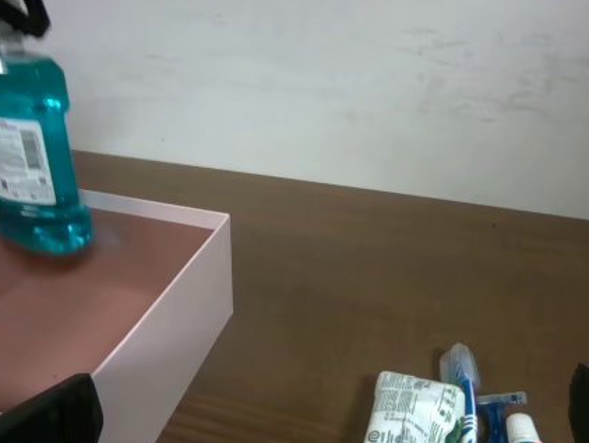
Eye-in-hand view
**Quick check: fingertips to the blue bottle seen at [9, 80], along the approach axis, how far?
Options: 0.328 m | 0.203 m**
0.203 m

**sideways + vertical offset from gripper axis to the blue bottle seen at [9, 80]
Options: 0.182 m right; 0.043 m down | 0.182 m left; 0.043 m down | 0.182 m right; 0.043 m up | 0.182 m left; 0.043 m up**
0.182 m left; 0.043 m up

